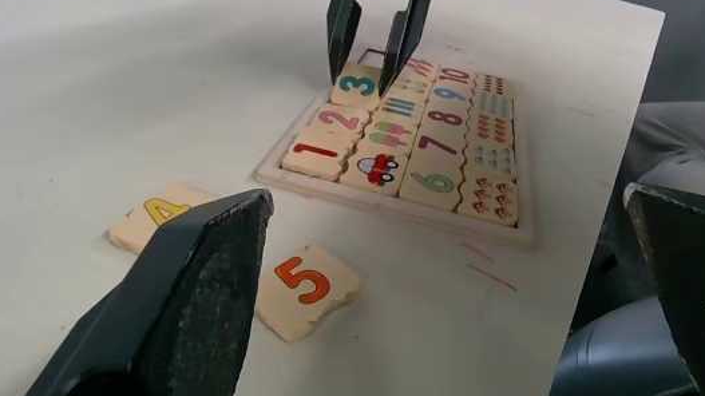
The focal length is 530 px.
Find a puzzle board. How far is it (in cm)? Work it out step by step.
Location: (432, 153)
Opposite edges: (303, 112), (528, 165)
Size in pixels = √((528 − 303)² + (165 − 112)²) = 231 px
True size ≈ 12.6 cm
Depth = focal length × true size / size in pixels = 530 × 12.6 / 231 = 28.9 cm
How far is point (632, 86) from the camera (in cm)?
44.6
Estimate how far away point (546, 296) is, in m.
0.21
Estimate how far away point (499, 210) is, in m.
0.24
